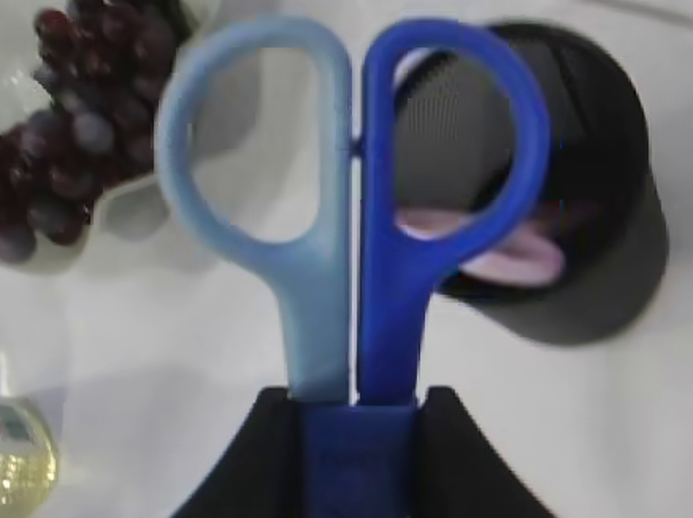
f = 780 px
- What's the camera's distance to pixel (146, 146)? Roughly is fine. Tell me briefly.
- 36 cm.
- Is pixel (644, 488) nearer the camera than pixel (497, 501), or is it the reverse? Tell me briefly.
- Looks like pixel (497, 501).
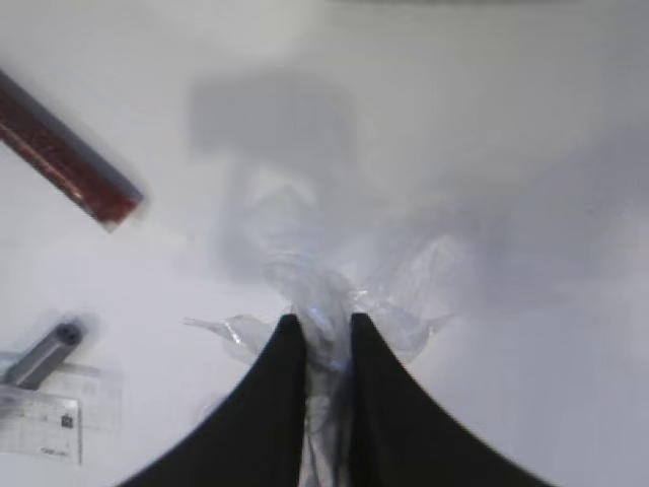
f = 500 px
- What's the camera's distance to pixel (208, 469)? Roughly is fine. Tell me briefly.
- 6 cm.
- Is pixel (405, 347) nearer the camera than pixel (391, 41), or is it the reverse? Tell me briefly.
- Looks like pixel (391, 41).
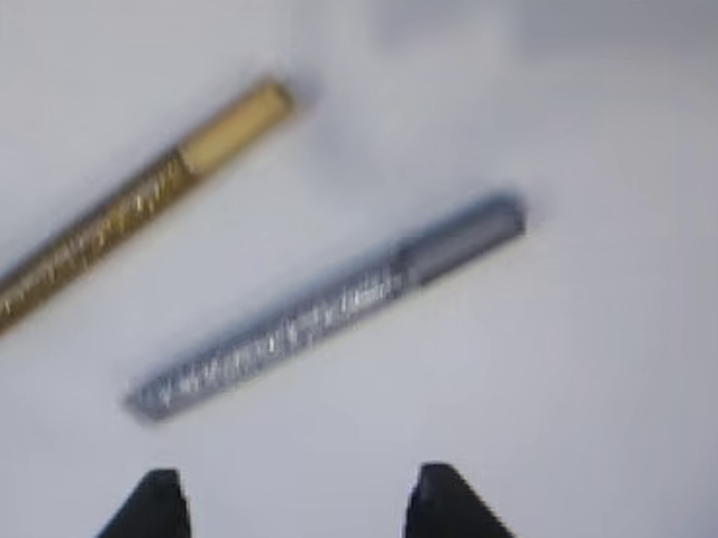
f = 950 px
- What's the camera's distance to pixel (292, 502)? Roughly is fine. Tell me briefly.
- 29 cm.
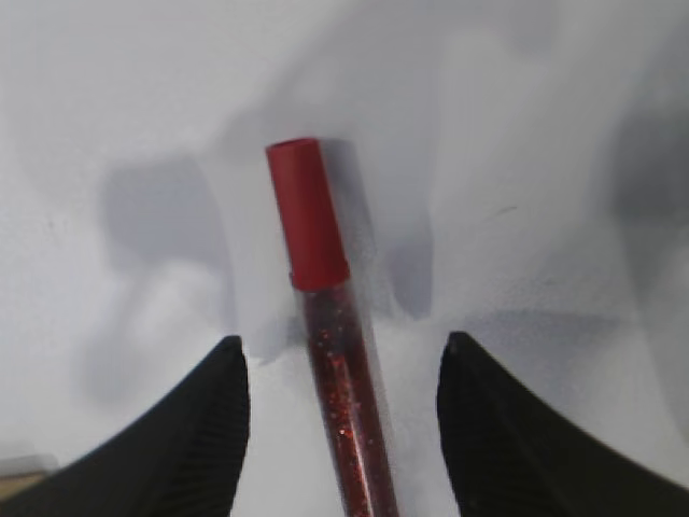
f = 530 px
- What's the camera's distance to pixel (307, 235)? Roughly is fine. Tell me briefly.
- 11 cm.
